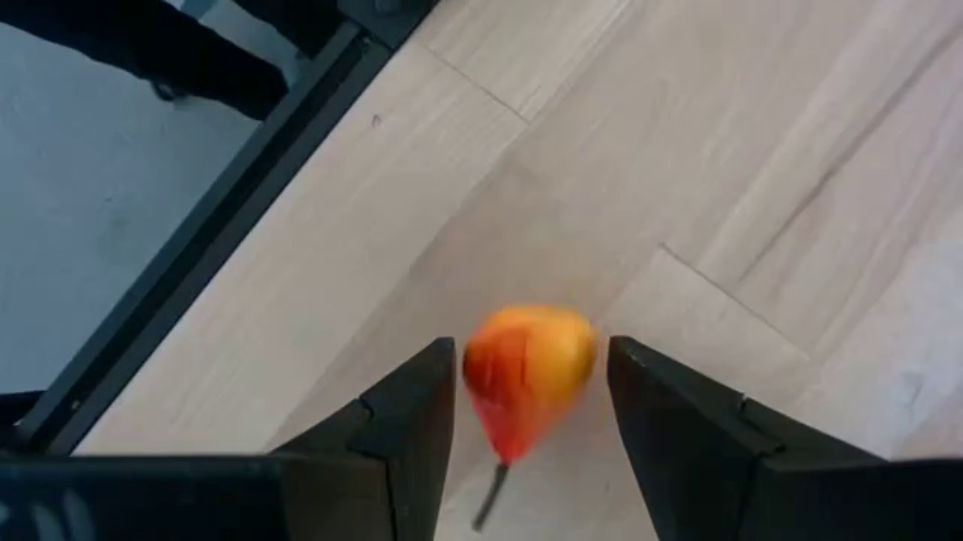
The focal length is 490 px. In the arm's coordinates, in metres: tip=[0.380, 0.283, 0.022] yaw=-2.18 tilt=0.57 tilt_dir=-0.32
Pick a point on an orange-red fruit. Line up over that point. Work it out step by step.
Orange-red fruit: pixel (525, 368)
Going straight down, the gripper lands at: (530, 353)
Offset right in the picture ≈ 0.000 m
Offset up in the picture ≈ -0.003 m
Picture right, in the arm's axes = (cos(yaw), sin(yaw)) = (cos(-2.18), sin(-2.18)) = (-0.572, -0.820)
Picture up, in the arm's axes = (-sin(yaw), cos(yaw)) = (0.820, -0.572)
Move = offset right * picture right + offset up * picture up = 0.000 * (-0.572, -0.820) + (-0.003) * (0.820, -0.572) = (-0.002, 0.002) m
Goal = tip + move = (0.380, 0.283) + (-0.002, 0.002) = (0.378, 0.285) m
Length of the move = sqrt((-0.002)^2 + 0.002^2) = 0.003 m
Lined up before the move (within 0.02 m)? 0.003 < 0.02, so yes
